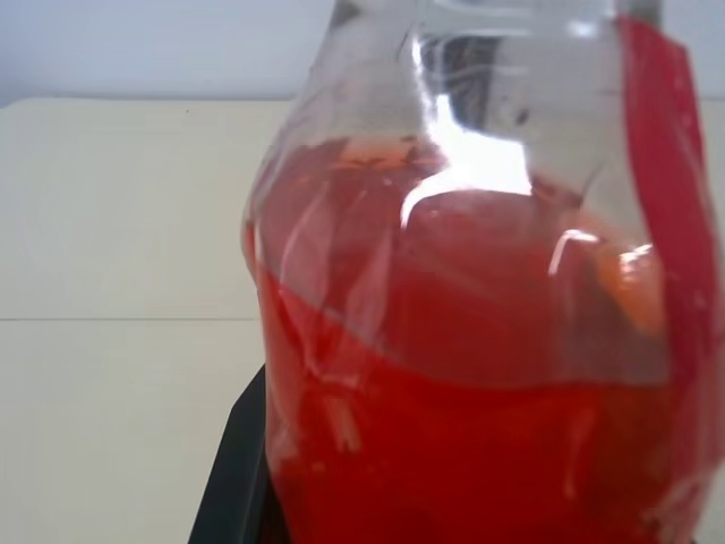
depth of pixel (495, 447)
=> approx. 5.8 cm
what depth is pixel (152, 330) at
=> approx. 22.3 cm
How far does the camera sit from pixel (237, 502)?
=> approx. 5.9 cm
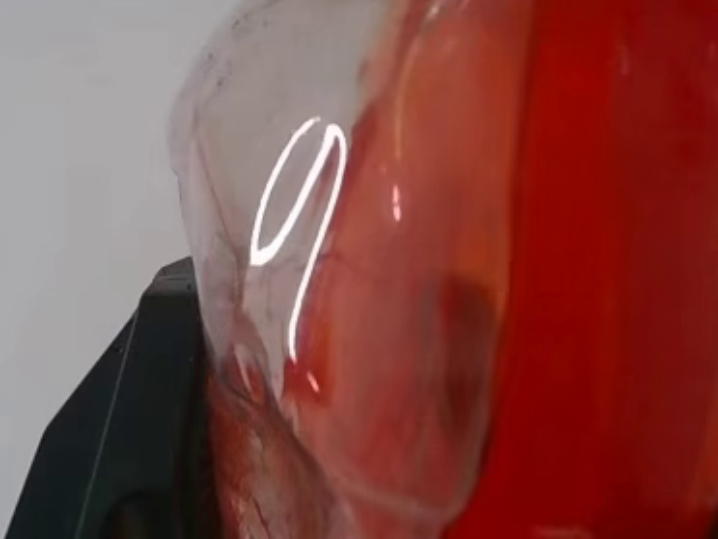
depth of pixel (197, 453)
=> approx. 6.8 cm
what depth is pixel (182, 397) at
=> approx. 6.6 cm
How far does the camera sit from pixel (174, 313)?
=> approx. 7.3 cm
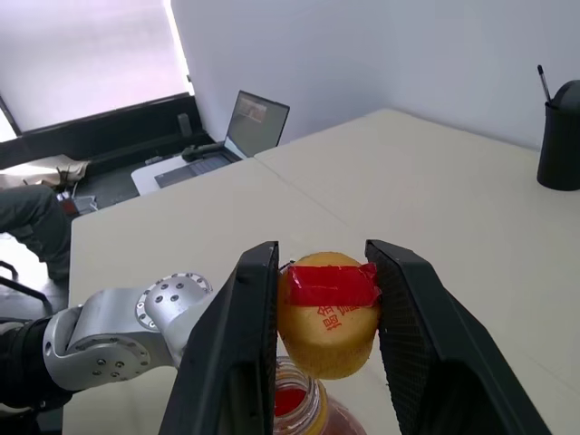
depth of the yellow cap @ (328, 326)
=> approx. 8.2 cm
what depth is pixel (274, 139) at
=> approx. 95.7 cm
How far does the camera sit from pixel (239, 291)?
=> approx. 7.0 cm
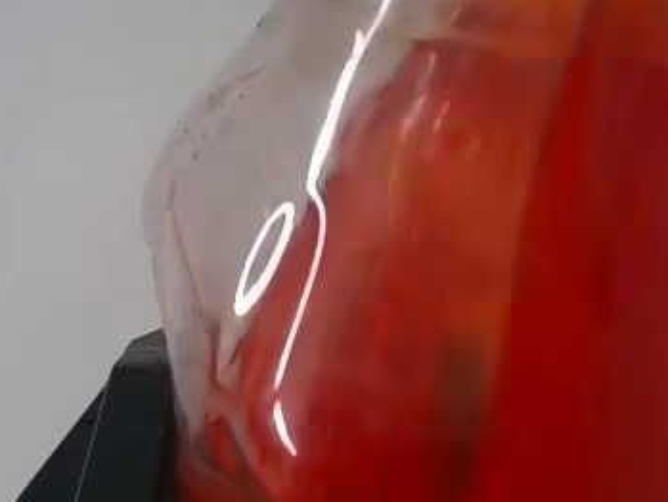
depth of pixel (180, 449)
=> approx. 7.0 cm
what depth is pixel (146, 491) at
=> approx. 6.3 cm
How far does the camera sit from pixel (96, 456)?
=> approx. 6.6 cm
